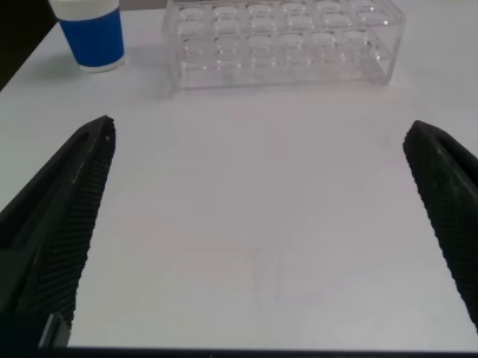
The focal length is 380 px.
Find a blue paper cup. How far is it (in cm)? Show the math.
Location: (87, 15)
Endpoints: (65, 36), (119, 13)
Apparent size = sqrt((119 - 65)^2 + (36 - 13)^2) = 59 px
True size ≈ 6.6 cm
Distance from the camera = focal length * true size / apparent size = 380 * 6.6 / 59 = 42.5 cm
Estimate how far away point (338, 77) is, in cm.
41.7
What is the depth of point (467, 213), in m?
0.089
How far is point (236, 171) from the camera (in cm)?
31.9
